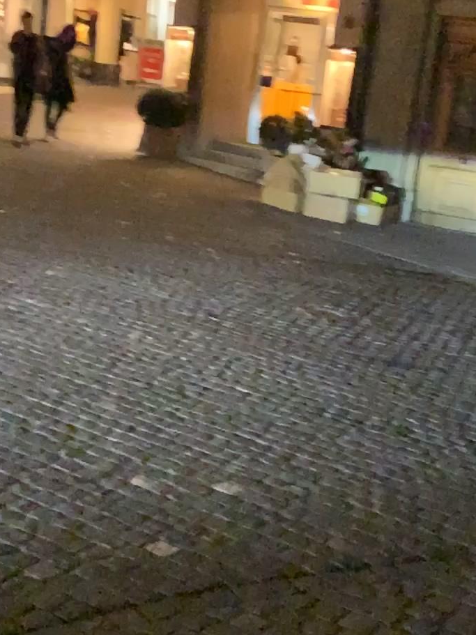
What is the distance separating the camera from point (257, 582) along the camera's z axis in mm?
3301

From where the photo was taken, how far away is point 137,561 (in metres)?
3.33

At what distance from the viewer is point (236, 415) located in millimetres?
4881

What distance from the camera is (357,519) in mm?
3906

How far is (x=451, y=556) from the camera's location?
145 inches

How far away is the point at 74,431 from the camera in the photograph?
4.39 meters

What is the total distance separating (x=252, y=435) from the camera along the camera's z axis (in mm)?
4643
